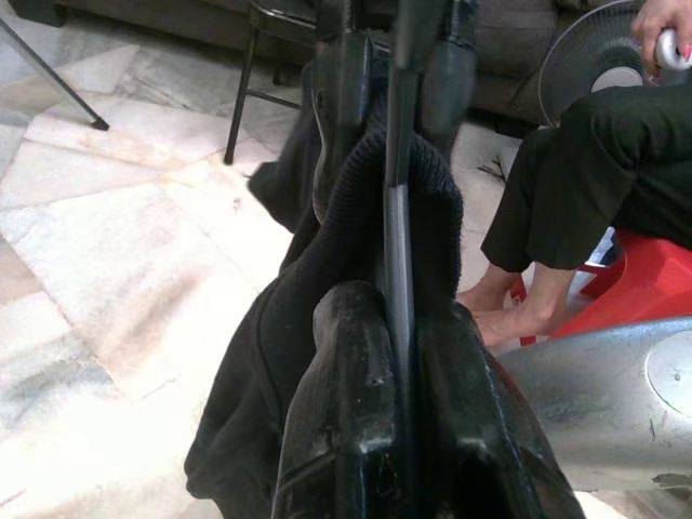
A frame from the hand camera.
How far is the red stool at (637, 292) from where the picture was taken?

~27.8 in

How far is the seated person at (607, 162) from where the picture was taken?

~25.8 in

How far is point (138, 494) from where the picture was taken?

~26.6 in

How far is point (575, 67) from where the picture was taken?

~46.6 in

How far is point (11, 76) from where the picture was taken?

~45.2 in

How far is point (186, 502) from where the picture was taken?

~26.9 in

